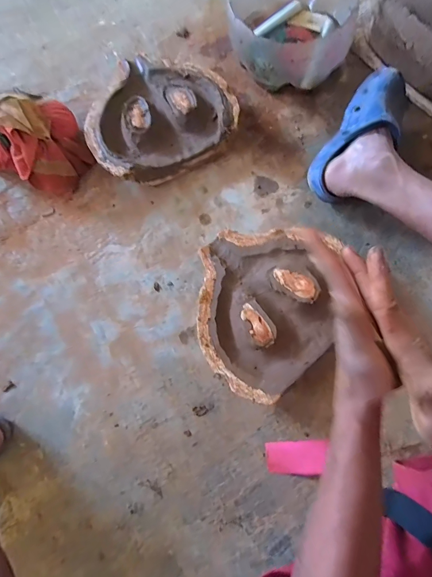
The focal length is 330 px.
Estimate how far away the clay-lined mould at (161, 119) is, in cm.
65.0
